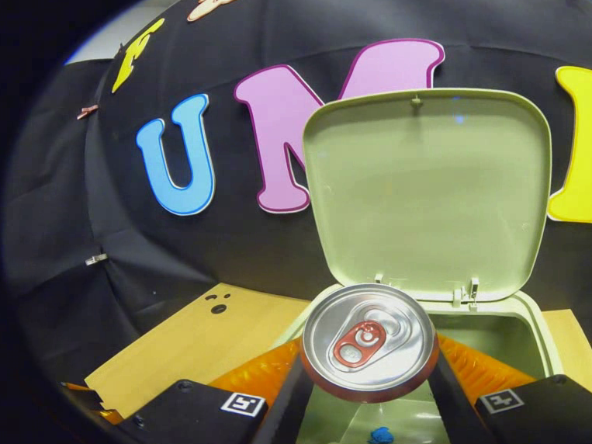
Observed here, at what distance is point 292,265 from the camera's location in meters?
0.583

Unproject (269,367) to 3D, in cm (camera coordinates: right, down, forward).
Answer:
(-1.8, 7.9, 10.4)

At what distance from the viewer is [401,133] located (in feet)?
0.512

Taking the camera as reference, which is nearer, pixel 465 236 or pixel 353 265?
pixel 465 236

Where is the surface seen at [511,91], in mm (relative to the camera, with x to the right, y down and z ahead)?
(267, -213, 197)

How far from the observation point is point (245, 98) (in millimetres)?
406

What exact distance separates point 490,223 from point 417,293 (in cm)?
9.6

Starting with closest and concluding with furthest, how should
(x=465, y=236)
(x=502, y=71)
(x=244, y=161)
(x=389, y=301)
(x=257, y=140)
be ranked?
(x=389, y=301) < (x=465, y=236) < (x=502, y=71) < (x=257, y=140) < (x=244, y=161)

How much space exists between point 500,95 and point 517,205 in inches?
3.68

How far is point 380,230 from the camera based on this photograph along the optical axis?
195 millimetres

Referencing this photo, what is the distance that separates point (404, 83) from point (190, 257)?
2.751ft

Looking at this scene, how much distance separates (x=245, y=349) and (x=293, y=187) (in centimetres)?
44.7

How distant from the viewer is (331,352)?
0.090m

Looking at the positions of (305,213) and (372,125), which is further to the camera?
(305,213)

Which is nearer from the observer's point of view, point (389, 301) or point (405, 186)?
point (389, 301)

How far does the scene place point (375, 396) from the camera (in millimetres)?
73

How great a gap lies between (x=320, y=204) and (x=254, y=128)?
0.293 meters

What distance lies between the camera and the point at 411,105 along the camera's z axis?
0.143 metres

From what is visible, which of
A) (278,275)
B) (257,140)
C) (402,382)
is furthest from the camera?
(278,275)

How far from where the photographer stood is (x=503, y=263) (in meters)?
0.145

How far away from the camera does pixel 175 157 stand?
1.836ft

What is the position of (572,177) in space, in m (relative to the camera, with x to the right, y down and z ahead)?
(0.389, -0.088, 0.188)

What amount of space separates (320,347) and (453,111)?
17.8cm
